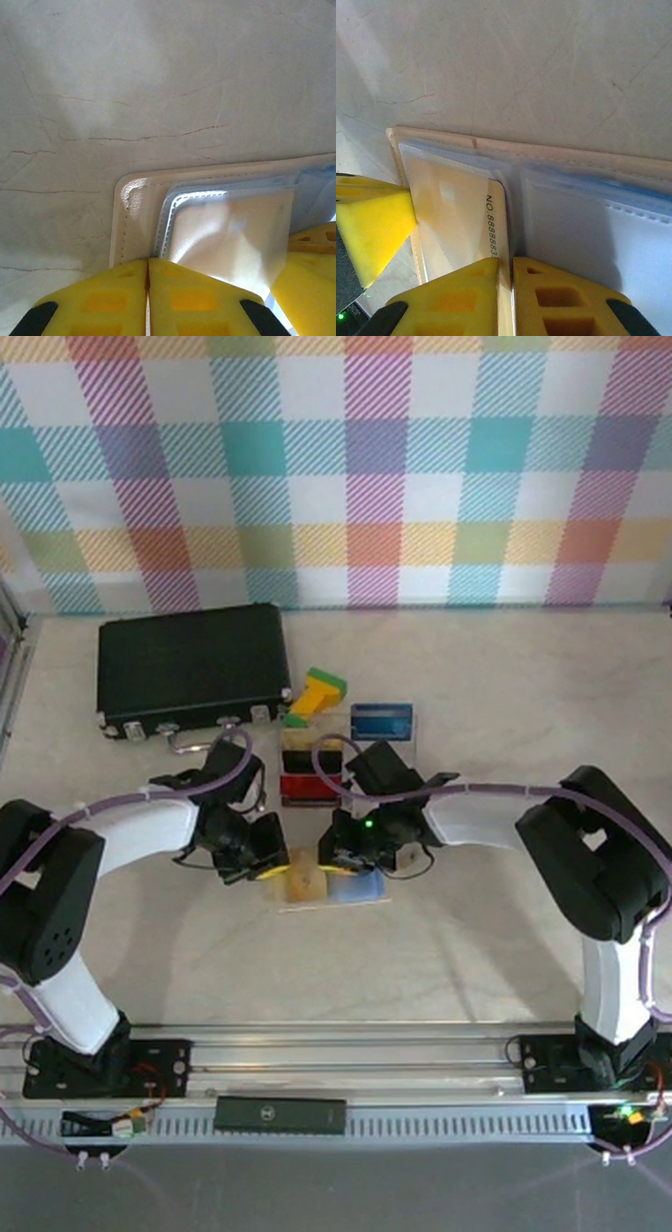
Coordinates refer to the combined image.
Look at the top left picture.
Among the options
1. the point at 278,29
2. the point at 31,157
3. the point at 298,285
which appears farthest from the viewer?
the point at 298,285

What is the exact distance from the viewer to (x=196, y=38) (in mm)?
70

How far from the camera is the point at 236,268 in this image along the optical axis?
0.114 meters

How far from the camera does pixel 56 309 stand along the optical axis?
2.30 inches

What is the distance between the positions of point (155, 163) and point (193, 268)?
47 mm

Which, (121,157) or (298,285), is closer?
(121,157)

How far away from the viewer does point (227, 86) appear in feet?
0.268

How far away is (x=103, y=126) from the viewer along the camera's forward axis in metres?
0.067

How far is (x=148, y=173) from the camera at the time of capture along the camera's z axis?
80 millimetres

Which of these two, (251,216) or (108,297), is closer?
(108,297)

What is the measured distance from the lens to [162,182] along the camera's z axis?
0.083 m

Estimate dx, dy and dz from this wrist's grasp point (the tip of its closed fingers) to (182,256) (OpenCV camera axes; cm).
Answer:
(1.2, -0.4, 0.6)

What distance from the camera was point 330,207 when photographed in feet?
0.458

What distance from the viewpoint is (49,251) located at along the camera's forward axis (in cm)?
7.3

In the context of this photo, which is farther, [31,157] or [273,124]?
[273,124]

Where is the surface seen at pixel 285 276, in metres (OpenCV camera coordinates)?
(0.046, 0.042, 0.111)

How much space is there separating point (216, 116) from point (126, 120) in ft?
0.095

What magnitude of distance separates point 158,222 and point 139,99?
40 mm

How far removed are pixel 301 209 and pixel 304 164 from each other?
22 millimetres

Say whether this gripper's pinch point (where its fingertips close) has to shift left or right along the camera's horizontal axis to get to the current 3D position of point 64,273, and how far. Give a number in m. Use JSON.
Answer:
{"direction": "left", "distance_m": 0.024}

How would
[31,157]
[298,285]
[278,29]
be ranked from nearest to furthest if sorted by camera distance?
[31,157]
[278,29]
[298,285]

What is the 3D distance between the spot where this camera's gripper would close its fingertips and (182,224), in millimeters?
20

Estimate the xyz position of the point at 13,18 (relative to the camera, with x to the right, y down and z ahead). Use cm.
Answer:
(-2.9, -2.8, 4.9)

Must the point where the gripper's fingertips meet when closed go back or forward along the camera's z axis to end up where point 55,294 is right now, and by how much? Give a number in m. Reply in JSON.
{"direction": "back", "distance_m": 0.029}

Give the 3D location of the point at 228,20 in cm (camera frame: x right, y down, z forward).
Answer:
(1.6, -3.9, 7.3)

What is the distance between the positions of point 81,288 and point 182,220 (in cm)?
3.8

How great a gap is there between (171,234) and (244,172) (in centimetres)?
3.4
